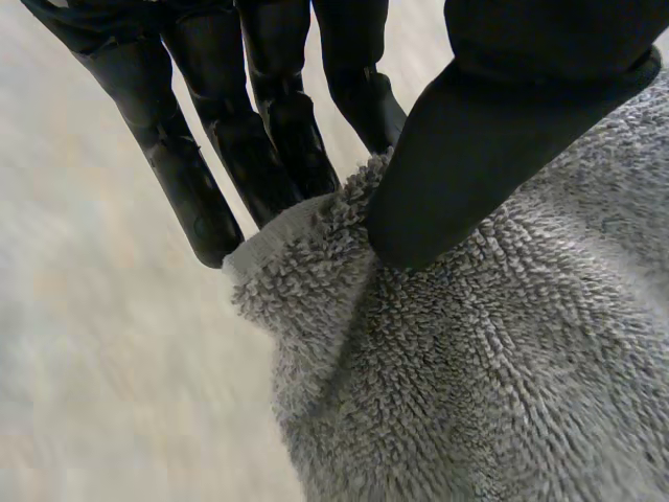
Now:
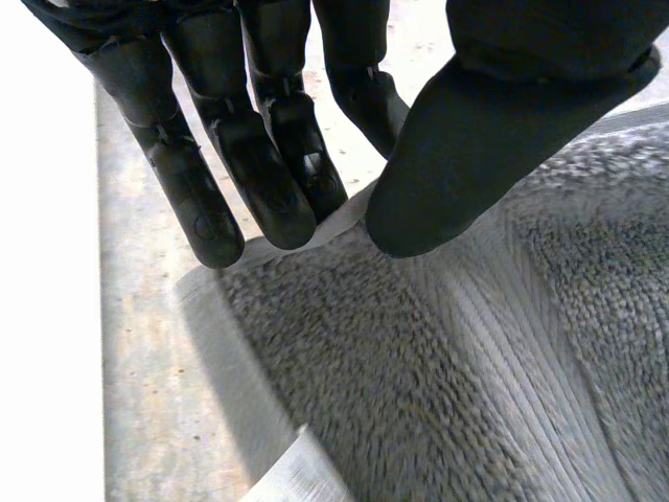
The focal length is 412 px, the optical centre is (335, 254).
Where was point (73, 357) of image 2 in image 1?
out of view
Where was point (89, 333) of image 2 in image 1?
out of view
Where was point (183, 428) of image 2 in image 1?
out of view
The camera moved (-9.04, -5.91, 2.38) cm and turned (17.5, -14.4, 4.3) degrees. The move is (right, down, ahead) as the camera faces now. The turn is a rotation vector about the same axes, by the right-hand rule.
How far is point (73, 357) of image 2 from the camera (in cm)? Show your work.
Same point in image 1: out of view, so can't triangulate
Depth by eye: about 58.5 cm
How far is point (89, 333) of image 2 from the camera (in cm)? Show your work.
Same point in image 1: out of view, so can't triangulate
Depth by eye: about 59.8 cm
